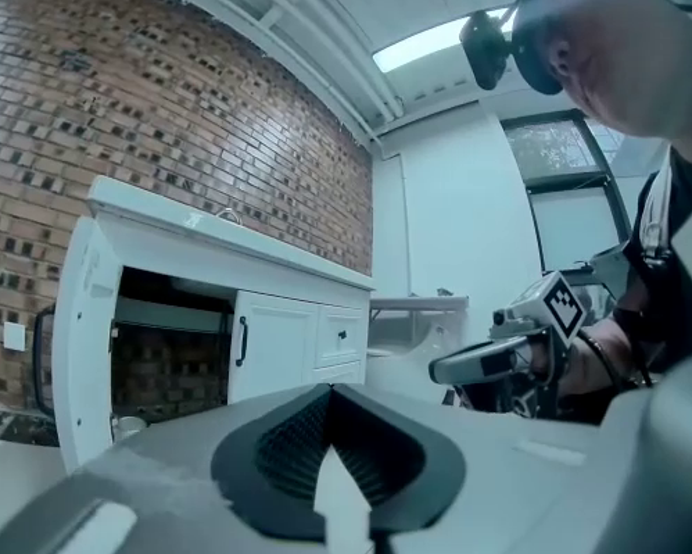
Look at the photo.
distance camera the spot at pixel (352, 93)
about 172.8 cm

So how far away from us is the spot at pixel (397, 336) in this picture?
about 173.3 cm

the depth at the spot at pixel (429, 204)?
about 175.0 cm

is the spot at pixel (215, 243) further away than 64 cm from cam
no

